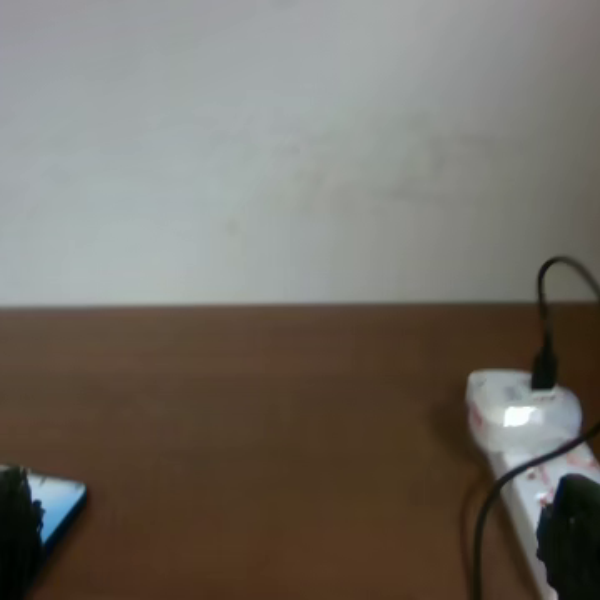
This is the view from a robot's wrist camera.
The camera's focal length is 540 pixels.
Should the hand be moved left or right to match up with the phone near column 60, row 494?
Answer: left
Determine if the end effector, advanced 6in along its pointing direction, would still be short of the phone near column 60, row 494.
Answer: yes
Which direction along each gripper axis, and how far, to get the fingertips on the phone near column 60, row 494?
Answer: left 6.4in, then down 8.0in, then forward 8.2in
